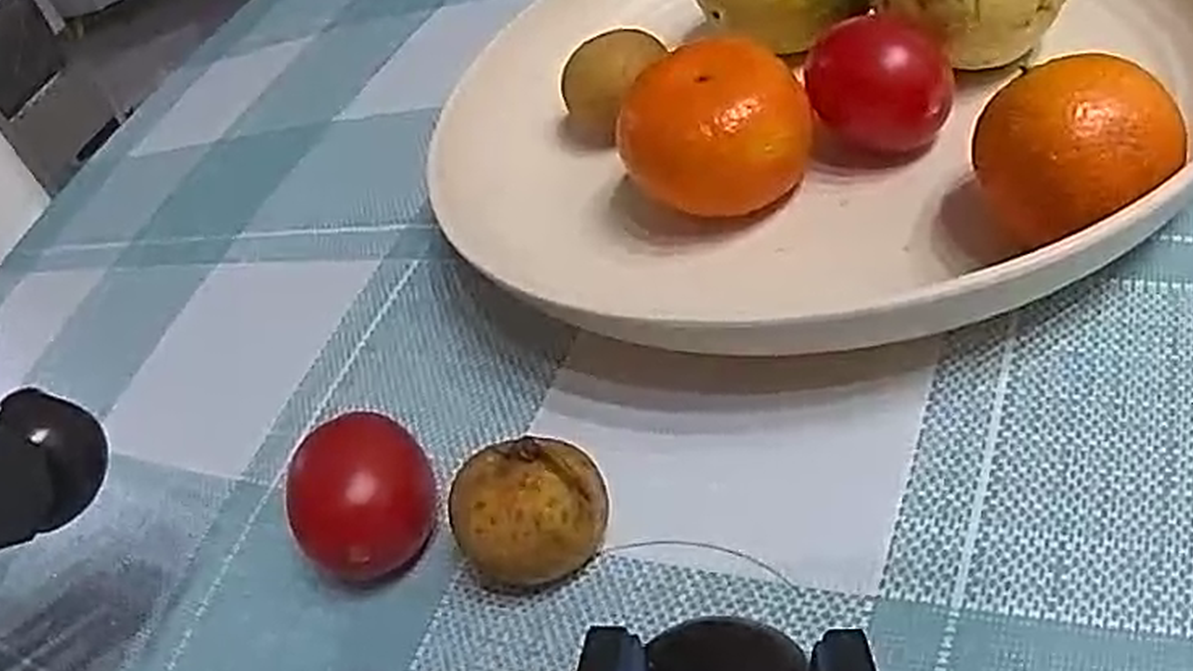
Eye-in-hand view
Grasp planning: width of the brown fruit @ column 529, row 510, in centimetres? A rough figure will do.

That'd be about 3 centimetres.

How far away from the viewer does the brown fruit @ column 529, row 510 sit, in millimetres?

165 millimetres or so.

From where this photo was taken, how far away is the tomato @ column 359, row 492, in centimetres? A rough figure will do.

It's 18 centimetres away.

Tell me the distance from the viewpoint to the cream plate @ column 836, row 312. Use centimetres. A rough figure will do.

Close to 16 centimetres.

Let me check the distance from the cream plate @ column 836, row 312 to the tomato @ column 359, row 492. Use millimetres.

Somewhere around 93 millimetres.

